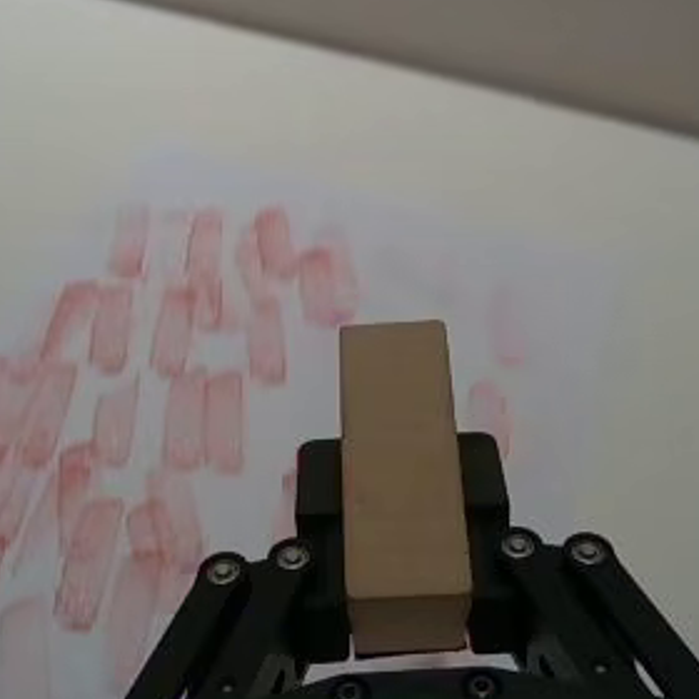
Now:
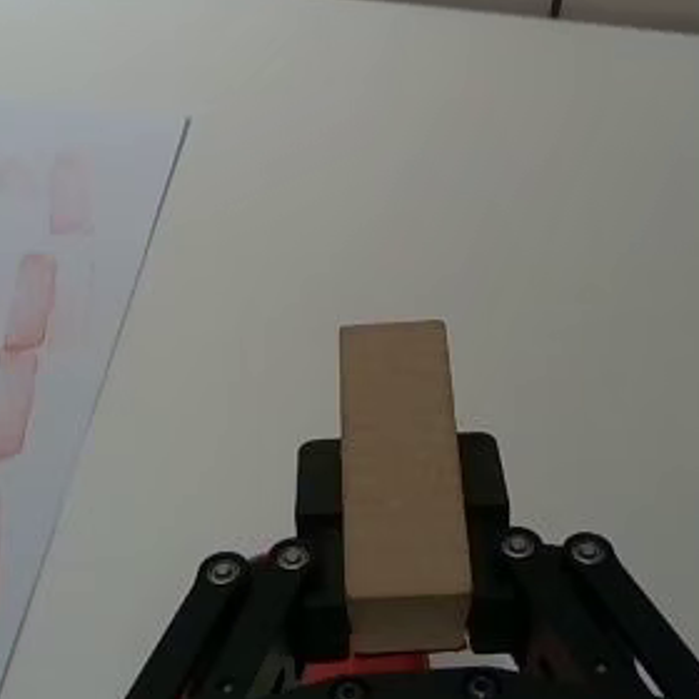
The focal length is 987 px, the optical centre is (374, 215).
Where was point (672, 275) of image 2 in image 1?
out of view
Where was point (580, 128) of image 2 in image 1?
out of view
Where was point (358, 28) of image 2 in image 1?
out of view
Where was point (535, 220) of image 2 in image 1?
out of view
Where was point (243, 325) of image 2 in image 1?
[698, 499]
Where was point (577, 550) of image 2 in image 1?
on the gripper
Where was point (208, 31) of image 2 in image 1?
[635, 172]
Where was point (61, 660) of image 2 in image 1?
out of view
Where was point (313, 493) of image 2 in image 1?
on the gripper
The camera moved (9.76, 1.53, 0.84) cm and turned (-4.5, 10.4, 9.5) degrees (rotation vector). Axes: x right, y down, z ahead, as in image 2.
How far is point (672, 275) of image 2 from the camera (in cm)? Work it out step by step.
Match in image 1: out of view, so can't triangulate
Depth ≈ 34.3 cm
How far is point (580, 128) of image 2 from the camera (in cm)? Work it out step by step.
Match in image 1: out of view, so can't triangulate
Depth ≈ 38.9 cm
